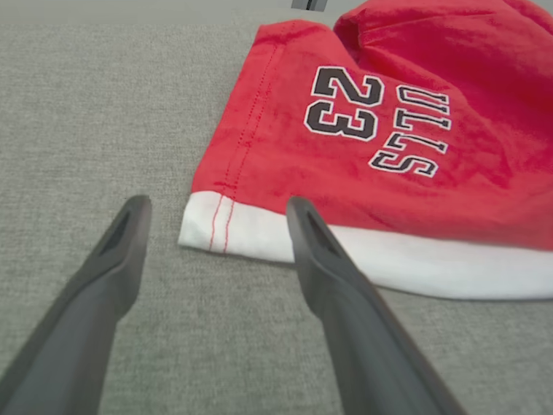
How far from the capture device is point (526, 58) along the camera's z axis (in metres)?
0.19

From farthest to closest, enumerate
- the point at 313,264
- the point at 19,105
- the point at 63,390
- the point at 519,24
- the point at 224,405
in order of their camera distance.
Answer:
the point at 519,24, the point at 19,105, the point at 224,405, the point at 313,264, the point at 63,390

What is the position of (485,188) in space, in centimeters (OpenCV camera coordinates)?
(9.1, -0.9, 16.7)

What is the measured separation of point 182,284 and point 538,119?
0.645ft

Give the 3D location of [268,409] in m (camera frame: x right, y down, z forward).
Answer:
(-0.003, 0.059, 0.107)

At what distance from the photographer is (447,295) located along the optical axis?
0.14 m

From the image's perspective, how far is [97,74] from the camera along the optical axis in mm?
183

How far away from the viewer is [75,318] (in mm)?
65

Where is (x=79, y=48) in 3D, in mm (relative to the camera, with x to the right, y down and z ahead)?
(-121, -97, 198)

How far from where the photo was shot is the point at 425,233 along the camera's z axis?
14.7 centimetres

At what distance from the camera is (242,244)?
13.0 centimetres

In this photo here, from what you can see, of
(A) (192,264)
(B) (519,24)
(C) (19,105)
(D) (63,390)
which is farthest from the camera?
(B) (519,24)

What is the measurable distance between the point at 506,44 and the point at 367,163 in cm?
11.1

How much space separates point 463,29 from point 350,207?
5.32 inches

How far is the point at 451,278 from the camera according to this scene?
0.14 metres

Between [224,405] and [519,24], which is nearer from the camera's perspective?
[224,405]

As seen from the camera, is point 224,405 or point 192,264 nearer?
point 224,405

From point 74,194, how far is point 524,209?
0.18 metres

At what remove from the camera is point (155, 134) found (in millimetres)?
161

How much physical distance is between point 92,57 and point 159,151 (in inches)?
3.68

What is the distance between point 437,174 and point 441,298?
0.05 metres

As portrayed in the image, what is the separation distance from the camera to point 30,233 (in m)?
0.12

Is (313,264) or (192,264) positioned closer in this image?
(313,264)
